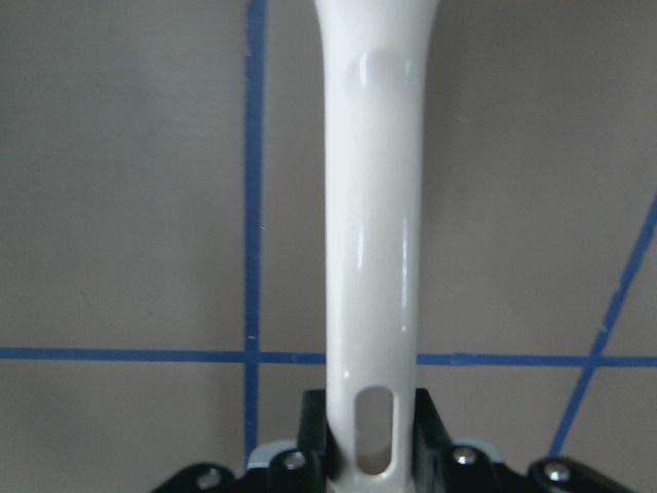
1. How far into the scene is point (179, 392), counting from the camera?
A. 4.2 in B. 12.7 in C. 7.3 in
B
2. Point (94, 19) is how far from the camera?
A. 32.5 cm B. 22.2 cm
B
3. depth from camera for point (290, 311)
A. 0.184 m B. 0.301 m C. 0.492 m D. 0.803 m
B
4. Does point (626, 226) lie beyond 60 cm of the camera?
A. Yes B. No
B
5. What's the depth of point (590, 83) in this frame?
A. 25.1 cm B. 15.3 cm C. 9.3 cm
A
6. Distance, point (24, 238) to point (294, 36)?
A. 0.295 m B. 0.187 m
B
